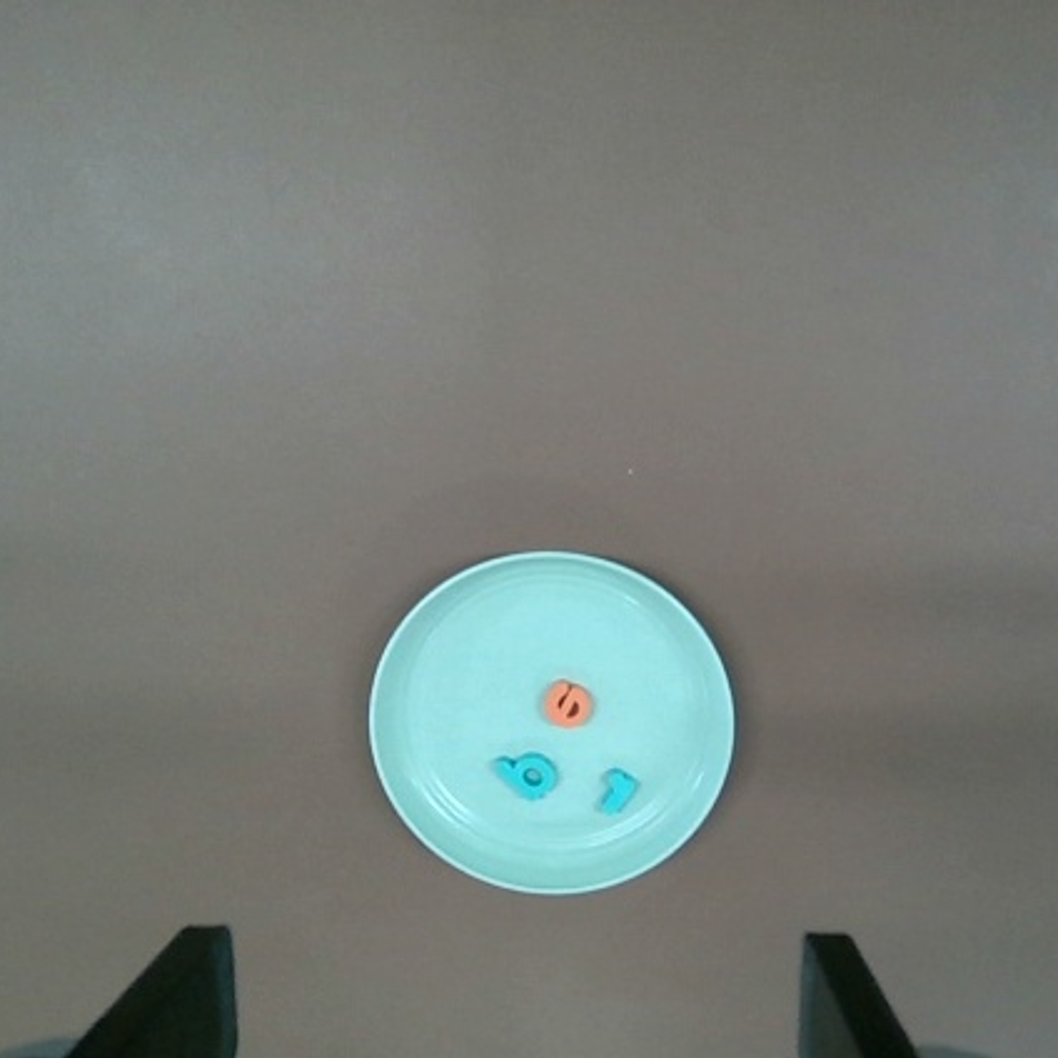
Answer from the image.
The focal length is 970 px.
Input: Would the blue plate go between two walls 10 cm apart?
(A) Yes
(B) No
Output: (B)
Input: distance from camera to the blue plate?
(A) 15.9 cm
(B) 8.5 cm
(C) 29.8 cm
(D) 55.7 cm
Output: (D)
